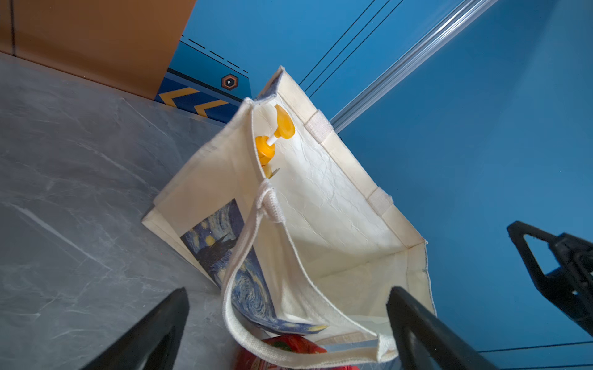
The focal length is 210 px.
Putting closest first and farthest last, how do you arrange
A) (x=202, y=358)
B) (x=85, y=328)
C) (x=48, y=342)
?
(x=48, y=342) < (x=85, y=328) < (x=202, y=358)

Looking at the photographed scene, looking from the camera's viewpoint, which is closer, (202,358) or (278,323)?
(278,323)

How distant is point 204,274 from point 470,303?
683 millimetres

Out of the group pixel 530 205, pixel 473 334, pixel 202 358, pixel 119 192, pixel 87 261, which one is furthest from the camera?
pixel 473 334

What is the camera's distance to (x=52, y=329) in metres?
0.23

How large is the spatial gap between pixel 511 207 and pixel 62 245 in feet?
2.90

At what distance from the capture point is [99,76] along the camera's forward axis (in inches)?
16.24

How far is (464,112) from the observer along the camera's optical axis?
1.961ft

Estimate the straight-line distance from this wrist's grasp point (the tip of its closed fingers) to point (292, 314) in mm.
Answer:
123

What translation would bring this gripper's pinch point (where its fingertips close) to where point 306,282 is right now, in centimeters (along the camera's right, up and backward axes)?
(1.3, -2.3, -6.6)

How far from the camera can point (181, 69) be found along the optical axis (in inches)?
18.07

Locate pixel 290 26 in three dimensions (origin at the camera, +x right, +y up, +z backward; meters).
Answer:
(0.000, 0.329, -0.469)

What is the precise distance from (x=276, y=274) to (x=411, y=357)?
0.14 meters

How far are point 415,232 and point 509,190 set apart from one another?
0.38 meters

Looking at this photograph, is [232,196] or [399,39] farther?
[399,39]

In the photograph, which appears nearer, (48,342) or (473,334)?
(48,342)

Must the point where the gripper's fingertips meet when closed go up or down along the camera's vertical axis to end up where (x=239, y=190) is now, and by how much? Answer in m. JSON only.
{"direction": "up", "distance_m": 0.042}

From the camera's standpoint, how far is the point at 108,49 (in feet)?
1.25

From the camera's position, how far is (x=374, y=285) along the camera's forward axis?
355mm

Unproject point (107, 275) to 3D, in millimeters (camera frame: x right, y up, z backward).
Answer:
(-246, -119, -280)

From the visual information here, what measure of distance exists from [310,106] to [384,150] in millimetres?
507

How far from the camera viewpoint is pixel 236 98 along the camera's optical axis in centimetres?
57.9

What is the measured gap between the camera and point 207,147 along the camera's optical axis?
0.746 feet

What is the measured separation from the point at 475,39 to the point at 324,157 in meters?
0.63

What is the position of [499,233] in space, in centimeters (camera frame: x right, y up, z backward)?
(53.8, -12.4, -53.1)

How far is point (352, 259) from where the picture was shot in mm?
417

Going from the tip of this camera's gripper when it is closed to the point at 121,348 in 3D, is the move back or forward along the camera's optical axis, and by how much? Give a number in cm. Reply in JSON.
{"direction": "back", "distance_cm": 3.5}
